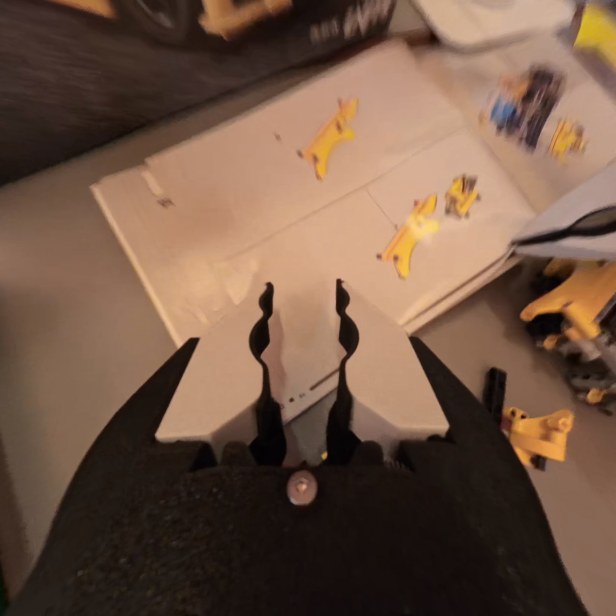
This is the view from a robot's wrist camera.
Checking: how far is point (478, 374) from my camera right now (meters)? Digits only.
0.191
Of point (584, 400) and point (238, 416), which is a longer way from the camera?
point (584, 400)
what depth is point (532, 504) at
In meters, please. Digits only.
0.051
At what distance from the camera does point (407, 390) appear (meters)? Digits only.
0.074
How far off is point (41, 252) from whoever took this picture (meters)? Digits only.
0.157
